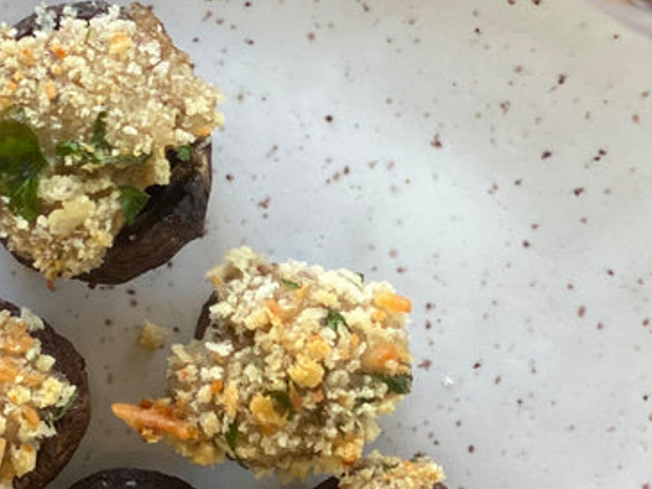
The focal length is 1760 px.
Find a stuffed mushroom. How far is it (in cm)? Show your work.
Position in the image: (283, 368)
Opposite edges: (137, 428), (411, 308)
Size in the image = √((411 - 137)² + (428 - 308)²) = 299 px
Actual size ≈ 5.0 cm
Depth = focal length × actual size / size in the image = 1760 × 5.0 / 299 = 29.4 cm
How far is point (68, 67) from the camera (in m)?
0.28
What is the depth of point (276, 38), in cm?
31.5
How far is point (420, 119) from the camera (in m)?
0.32
